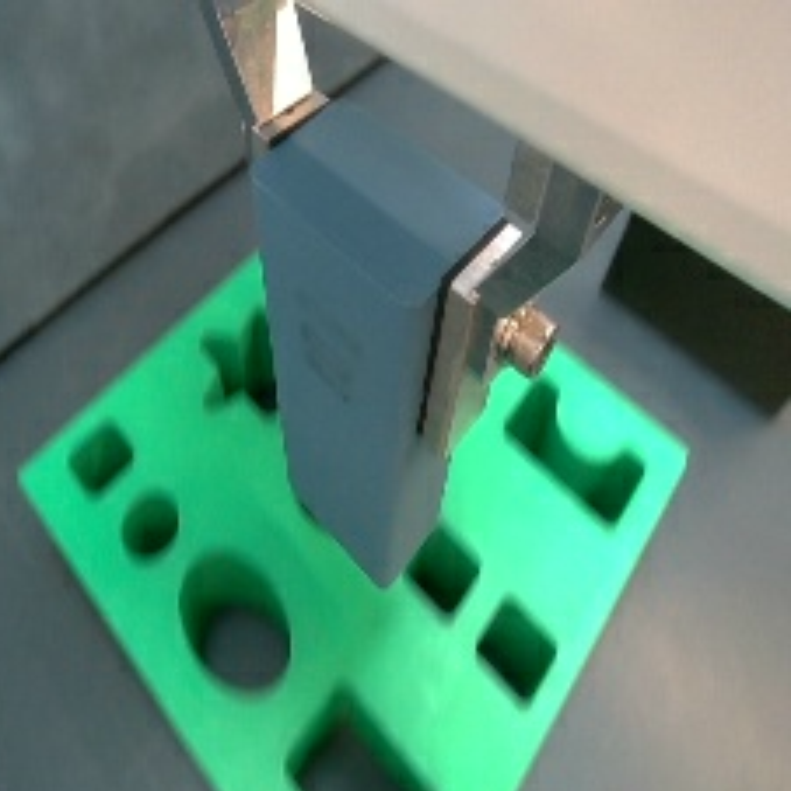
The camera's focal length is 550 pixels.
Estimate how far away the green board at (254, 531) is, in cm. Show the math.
True size: about 24.3 cm
Edge pixels: (63, 431), (565, 694)
Size in pixels = sqrt((565 - 63)^2 + (694 - 431)^2) = 567 px
Depth = focal length * true size / size in pixels = 550 * 24.3 / 567 = 23.6 cm
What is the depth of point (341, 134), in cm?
12.8
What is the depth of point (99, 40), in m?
0.354
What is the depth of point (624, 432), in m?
0.266
